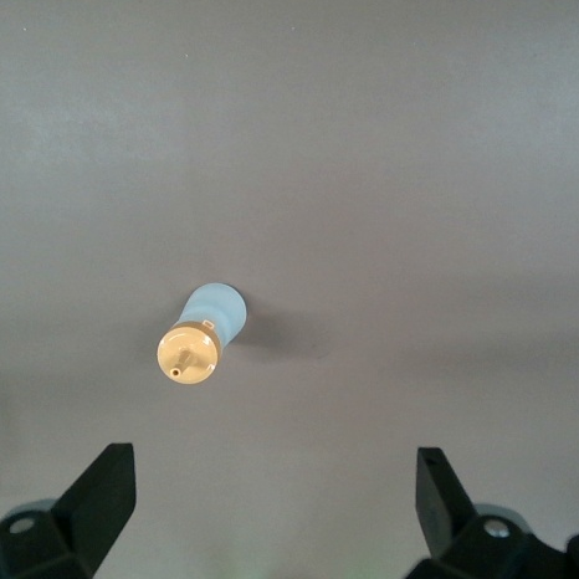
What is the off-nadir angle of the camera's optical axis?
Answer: ~13°
